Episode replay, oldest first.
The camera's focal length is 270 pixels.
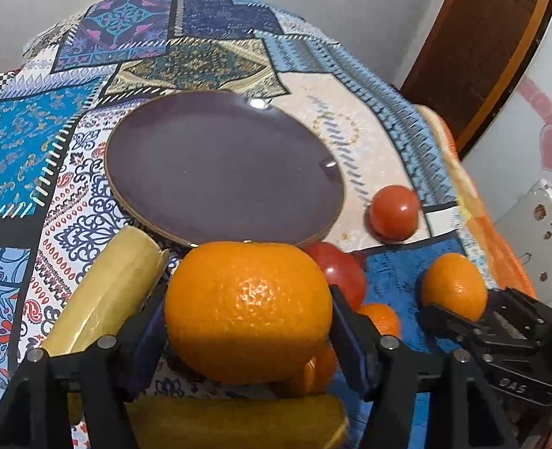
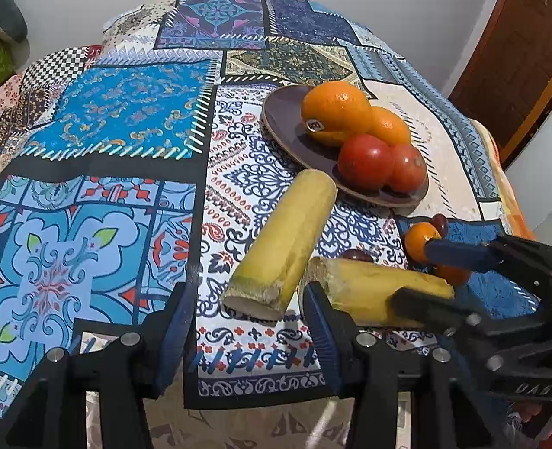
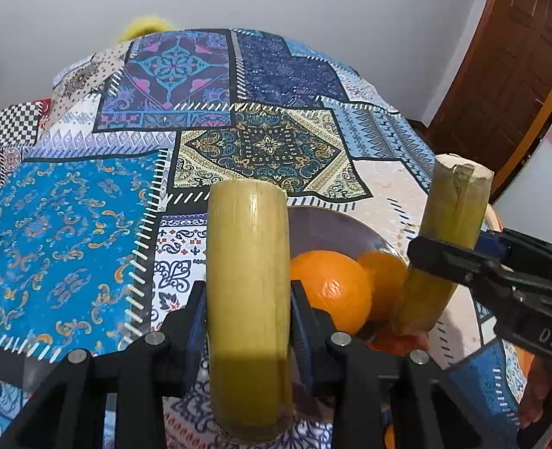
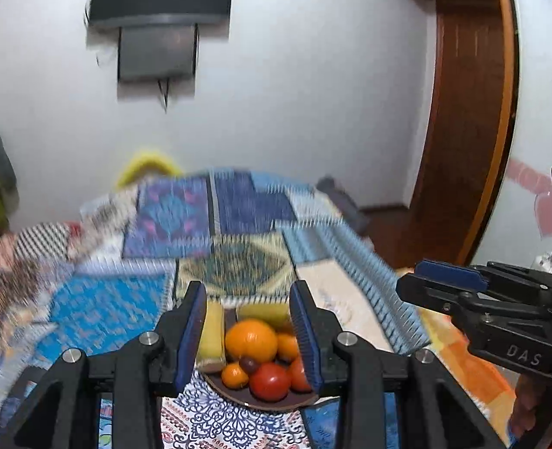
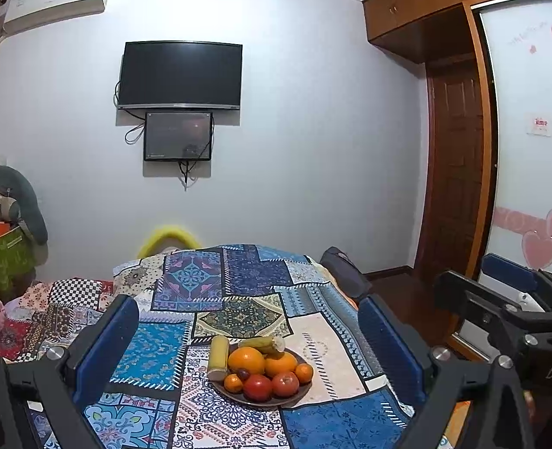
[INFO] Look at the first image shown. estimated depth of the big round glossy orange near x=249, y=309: 3.3 inches
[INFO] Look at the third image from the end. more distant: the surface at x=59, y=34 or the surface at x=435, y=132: the surface at x=435, y=132
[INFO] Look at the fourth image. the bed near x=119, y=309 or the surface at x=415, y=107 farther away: the surface at x=415, y=107
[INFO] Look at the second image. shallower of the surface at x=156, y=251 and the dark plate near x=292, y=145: the surface at x=156, y=251
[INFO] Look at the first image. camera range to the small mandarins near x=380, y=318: 5.4 inches
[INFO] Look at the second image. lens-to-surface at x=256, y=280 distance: 5.0 inches
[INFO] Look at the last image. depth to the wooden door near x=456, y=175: 71.7 inches
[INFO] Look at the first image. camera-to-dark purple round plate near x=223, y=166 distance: 8.1 inches
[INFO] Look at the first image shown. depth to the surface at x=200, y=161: 8.0 inches
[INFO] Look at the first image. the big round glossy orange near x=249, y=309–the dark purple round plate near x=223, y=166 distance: 5.8 inches
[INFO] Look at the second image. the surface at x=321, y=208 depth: 6.6 inches
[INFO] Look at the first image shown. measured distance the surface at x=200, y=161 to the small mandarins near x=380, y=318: 6.8 inches
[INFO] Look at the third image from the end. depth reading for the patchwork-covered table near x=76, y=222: 7.8 inches
